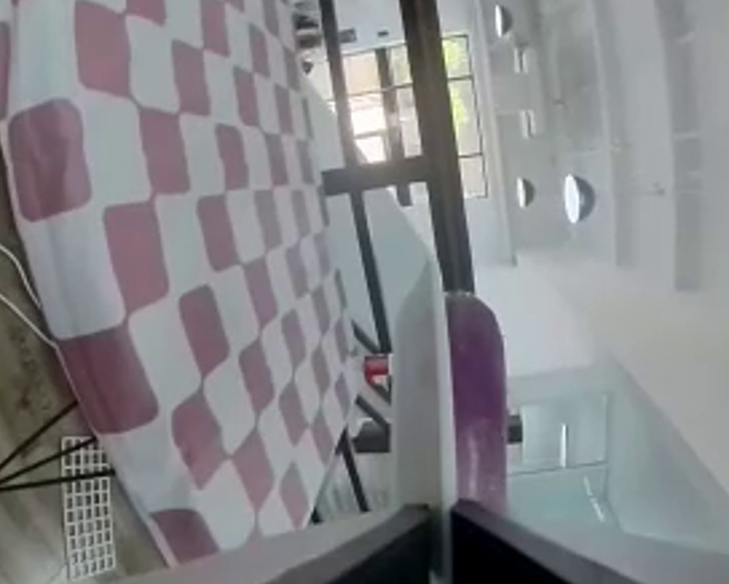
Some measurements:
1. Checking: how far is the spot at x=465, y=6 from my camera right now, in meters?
It's about 5.427 meters away.
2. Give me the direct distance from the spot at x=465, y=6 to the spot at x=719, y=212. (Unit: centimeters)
It's about 476.4 centimeters.
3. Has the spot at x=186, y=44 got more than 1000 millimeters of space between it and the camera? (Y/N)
N
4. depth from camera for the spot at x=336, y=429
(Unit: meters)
Its depth is about 0.754 meters.
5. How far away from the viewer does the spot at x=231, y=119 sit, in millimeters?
Roughly 528 millimeters from the viewpoint.
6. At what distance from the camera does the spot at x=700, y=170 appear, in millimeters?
Roughly 3237 millimeters.
